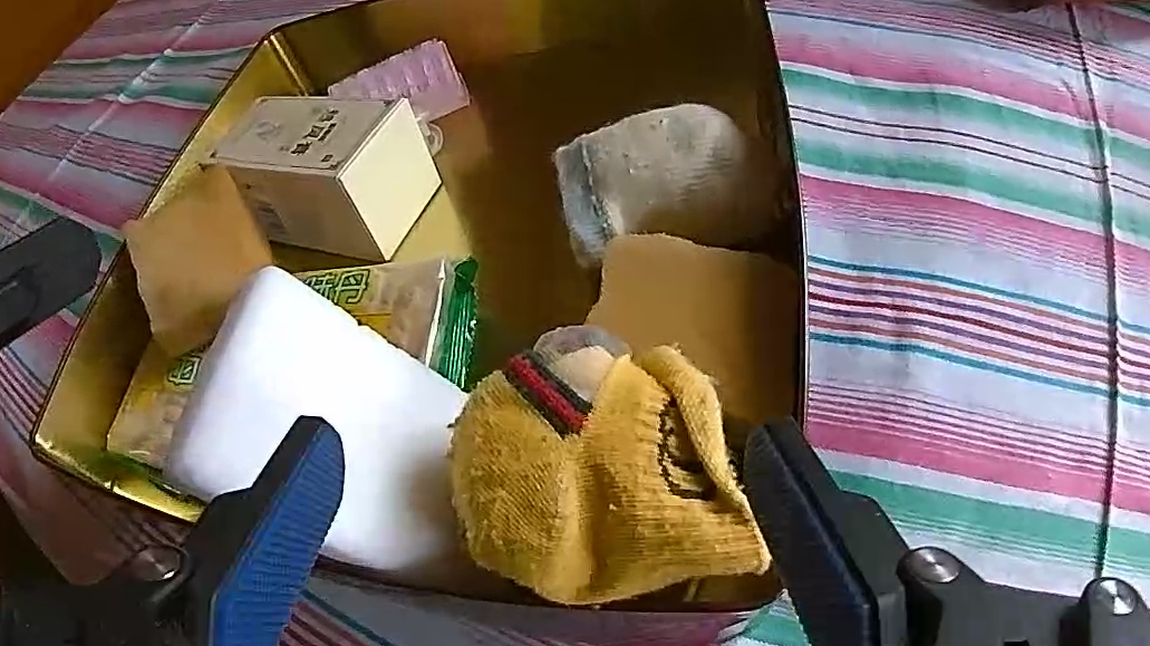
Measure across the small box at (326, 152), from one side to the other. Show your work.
Actual size ~ 6.8 cm
Edge pixels: (324, 250), (328, 98)
Size in the image = sqrt((328 - 324)**2 + (250 - 98)**2) = 152 px
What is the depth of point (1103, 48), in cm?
26.3
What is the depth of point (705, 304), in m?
0.193
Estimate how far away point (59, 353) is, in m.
0.327
